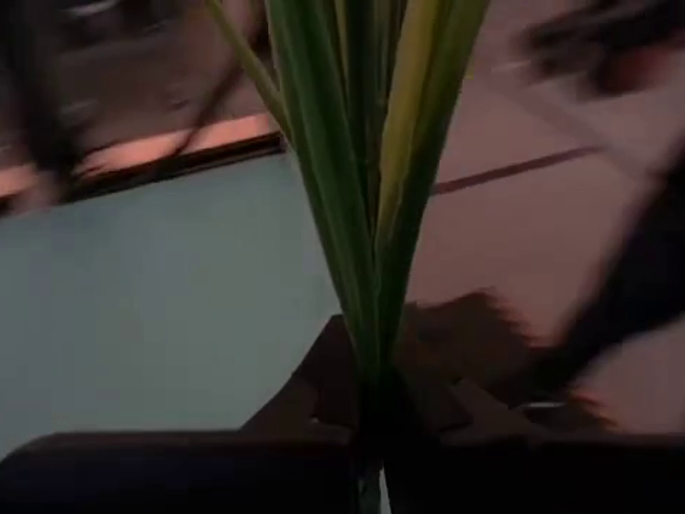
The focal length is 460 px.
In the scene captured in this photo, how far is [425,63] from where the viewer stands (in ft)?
0.248

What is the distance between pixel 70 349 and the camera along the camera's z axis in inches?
21.35

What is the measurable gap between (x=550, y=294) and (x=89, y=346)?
158.6 centimetres

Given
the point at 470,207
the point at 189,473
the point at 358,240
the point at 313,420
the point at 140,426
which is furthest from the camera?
the point at 470,207

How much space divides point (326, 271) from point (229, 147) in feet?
1.125

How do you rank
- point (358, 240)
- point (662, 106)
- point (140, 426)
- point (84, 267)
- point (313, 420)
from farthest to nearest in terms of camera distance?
point (662, 106), point (84, 267), point (140, 426), point (358, 240), point (313, 420)

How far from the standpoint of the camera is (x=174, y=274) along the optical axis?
0.625 metres

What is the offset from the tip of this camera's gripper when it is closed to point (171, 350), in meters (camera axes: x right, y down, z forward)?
(-0.210, 0.091, 0.433)

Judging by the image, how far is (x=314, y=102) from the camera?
0.245 feet

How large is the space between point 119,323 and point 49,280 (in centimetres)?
14.1

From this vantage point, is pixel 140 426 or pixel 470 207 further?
pixel 470 207

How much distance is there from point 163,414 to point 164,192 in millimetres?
394

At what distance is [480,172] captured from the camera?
7.487ft

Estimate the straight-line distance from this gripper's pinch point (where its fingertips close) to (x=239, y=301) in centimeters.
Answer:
50.6

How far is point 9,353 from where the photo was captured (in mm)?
539

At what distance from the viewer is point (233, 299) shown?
59.8cm

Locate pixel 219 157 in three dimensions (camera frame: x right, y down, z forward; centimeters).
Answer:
(-21.8, -17.5, 81.0)

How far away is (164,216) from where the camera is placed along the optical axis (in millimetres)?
710

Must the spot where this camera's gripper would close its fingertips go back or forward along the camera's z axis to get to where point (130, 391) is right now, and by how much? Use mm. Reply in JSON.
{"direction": "forward", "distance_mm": 396}

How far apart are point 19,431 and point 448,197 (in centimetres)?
190.6

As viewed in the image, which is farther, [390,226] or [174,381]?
[174,381]

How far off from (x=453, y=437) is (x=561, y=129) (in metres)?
2.862

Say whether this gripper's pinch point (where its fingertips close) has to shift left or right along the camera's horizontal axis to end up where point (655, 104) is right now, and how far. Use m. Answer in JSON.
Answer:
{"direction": "right", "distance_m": 1.806}

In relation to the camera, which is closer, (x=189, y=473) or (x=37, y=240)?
(x=189, y=473)

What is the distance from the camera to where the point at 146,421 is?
48.0 centimetres

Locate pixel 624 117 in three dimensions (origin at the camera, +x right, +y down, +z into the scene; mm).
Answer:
(1586, -784, 2637)

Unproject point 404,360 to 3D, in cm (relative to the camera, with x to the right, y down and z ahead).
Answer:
(1.1, 1.8, 8.2)
